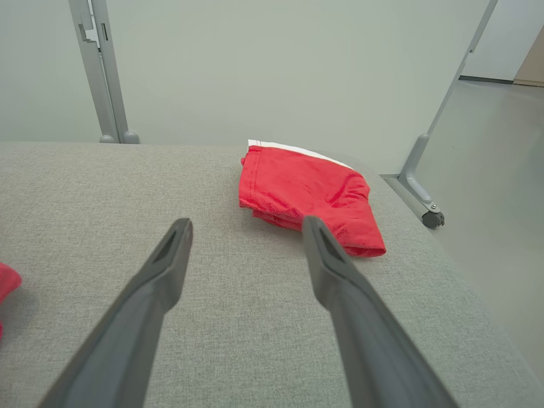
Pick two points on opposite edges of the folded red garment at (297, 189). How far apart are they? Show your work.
True size ≈ 15.3 cm
Opposite edges: (241, 167), (374, 220)
Size in pixels = √((374 - 241)² + (220 - 167)²) = 143 px
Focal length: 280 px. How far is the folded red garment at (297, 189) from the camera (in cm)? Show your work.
Depth = focal length · true size / size in pixels = 280 · 15.3 / 143 = 30.0 cm
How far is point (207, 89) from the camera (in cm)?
71.1
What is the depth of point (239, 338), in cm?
21.7
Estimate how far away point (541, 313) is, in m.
0.77
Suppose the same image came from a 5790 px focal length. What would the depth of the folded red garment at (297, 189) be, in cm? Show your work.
Depth = focal length · true size / size in pixels = 5790 · 15.3 / 143 = 619.5 cm
